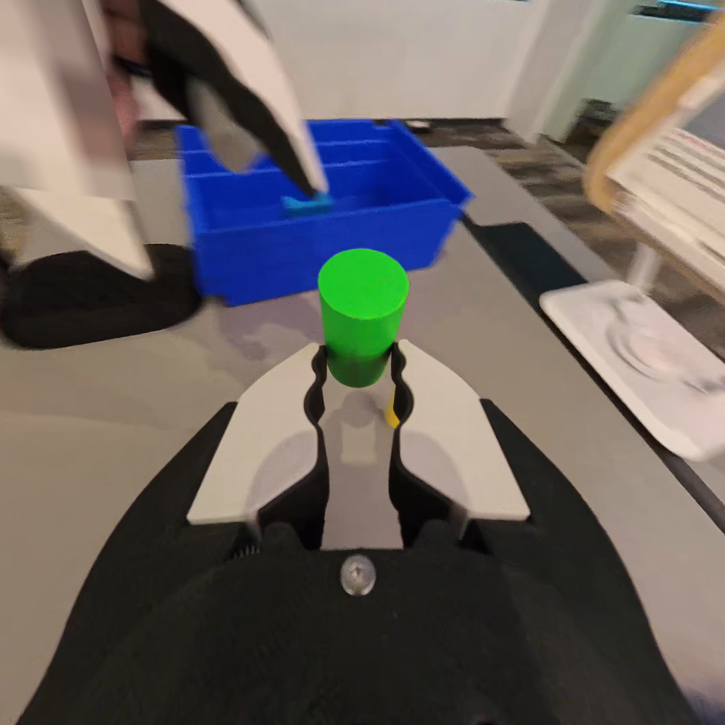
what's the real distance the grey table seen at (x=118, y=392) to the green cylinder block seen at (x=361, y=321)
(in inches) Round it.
The distance is about 11 in.
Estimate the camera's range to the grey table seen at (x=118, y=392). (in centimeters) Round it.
About 27 cm from the camera.
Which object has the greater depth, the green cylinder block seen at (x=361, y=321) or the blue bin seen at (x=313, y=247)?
Probably the blue bin.
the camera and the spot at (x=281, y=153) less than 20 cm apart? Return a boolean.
true
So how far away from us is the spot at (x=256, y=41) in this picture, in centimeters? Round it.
Close to 11 cm.
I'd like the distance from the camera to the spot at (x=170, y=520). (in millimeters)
Its depth is about 62 mm.
